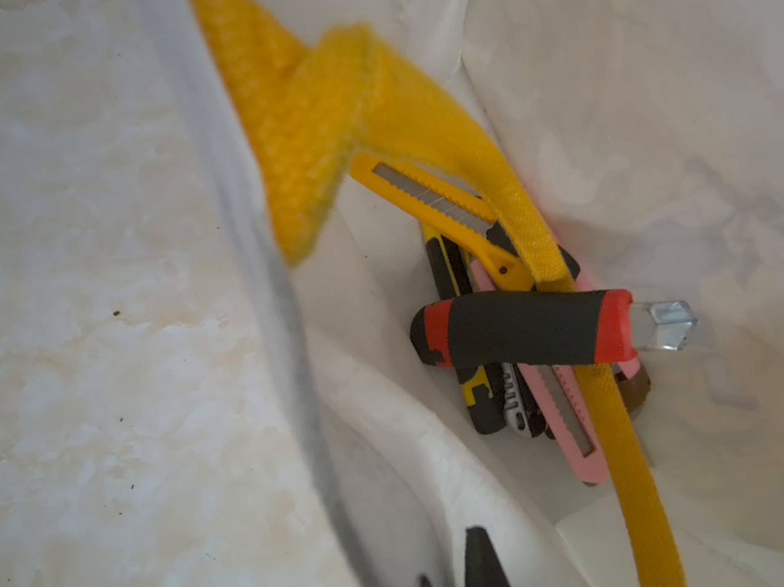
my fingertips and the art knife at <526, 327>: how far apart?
Roughly 3 in.
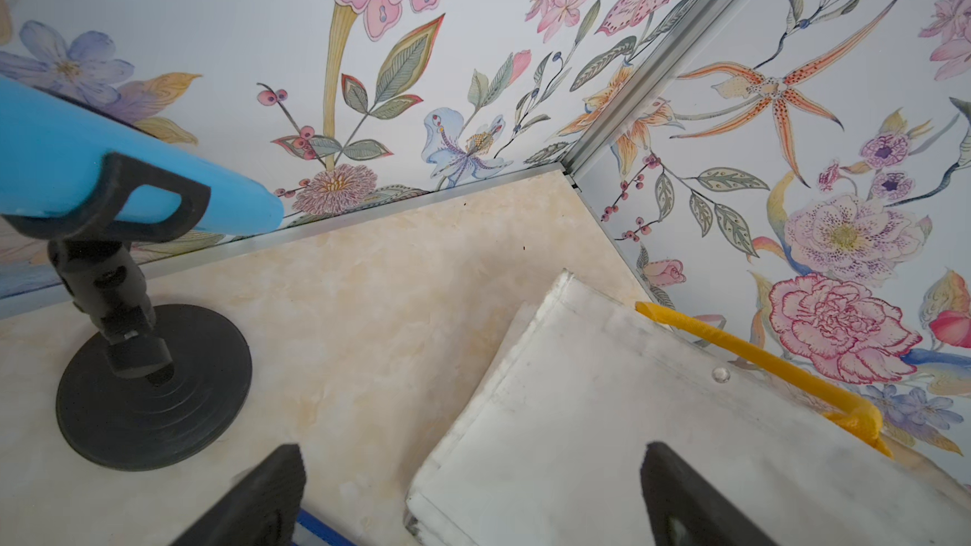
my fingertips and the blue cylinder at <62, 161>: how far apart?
Roughly 5 in.
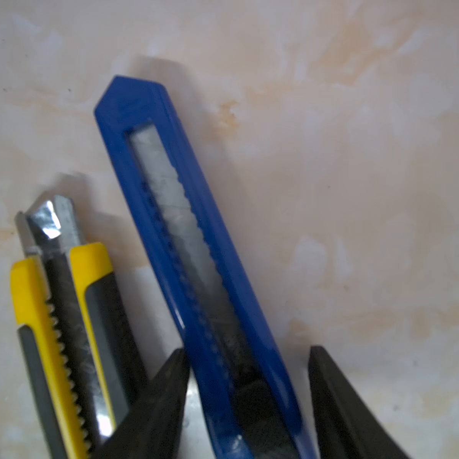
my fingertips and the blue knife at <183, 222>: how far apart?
Roughly 2 in.
